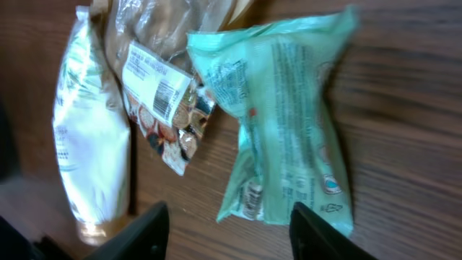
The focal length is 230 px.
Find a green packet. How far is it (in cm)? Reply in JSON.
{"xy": [263, 64], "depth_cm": 10.8}
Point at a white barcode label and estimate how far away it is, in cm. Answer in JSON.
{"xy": [156, 81], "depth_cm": 15.5}
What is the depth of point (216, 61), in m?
0.118
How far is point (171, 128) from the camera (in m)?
0.160
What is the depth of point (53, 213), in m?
0.366
